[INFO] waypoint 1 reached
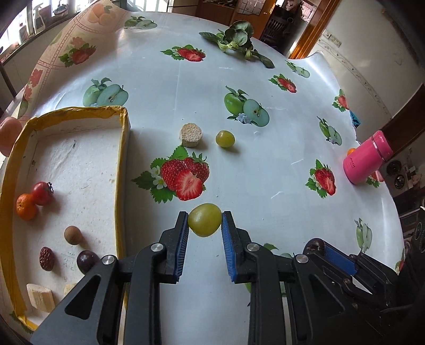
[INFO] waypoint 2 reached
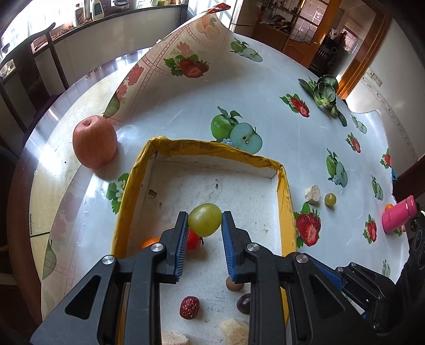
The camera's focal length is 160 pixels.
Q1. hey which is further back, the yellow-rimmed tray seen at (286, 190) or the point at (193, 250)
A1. That's the yellow-rimmed tray seen at (286, 190).

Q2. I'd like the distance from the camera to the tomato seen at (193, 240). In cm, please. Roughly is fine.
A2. Roughly 16 centimetres.

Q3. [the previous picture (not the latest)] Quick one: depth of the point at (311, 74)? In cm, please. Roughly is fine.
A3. About 40 centimetres from the camera.

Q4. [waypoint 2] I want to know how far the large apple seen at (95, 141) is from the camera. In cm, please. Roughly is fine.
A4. Around 17 centimetres.

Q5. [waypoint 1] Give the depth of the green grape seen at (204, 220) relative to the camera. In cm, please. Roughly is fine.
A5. The camera is 11 centimetres from the green grape seen at (204, 220).

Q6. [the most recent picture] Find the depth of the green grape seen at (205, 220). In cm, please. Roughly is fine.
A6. Roughly 11 centimetres from the viewpoint.

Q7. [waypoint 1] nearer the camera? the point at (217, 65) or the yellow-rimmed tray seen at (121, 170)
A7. Should be the yellow-rimmed tray seen at (121, 170).

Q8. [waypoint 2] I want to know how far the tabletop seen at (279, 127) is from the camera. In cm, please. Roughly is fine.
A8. Maybe 28 centimetres.

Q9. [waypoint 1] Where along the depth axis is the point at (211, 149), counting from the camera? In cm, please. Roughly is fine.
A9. The point at (211, 149) sits about 23 centimetres away.

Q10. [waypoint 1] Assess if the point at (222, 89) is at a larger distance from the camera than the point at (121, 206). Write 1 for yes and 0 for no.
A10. 1

